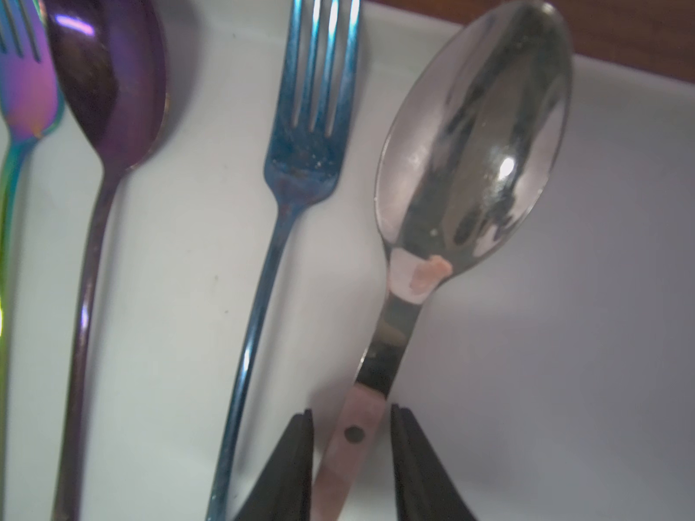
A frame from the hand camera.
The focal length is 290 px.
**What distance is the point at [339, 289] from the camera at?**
9.6 centimeters

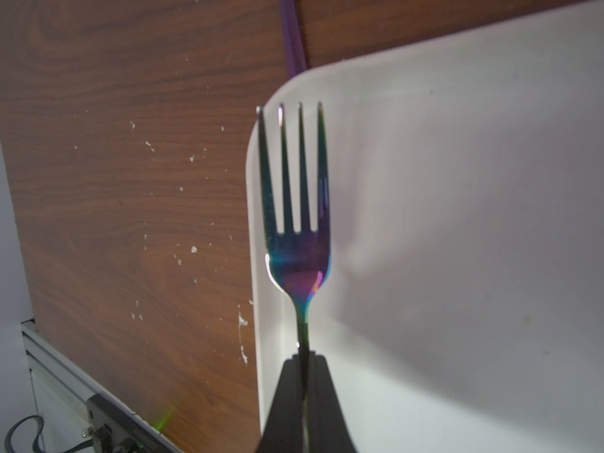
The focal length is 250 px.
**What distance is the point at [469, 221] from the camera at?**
8.9 centimeters

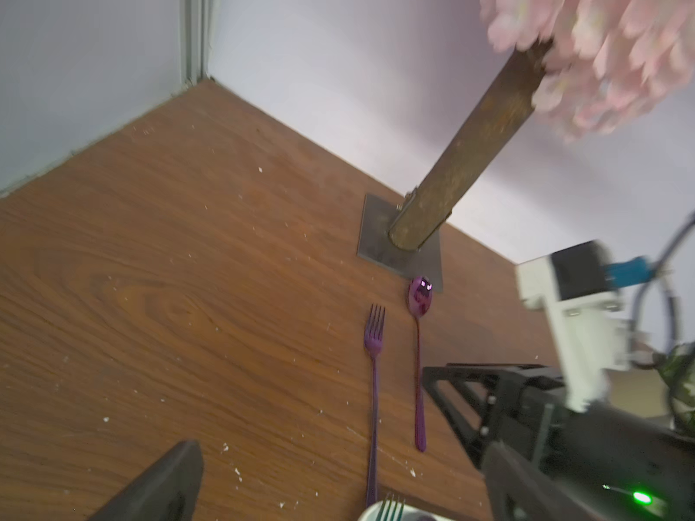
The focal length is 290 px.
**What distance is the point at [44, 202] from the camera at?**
29.2 centimeters

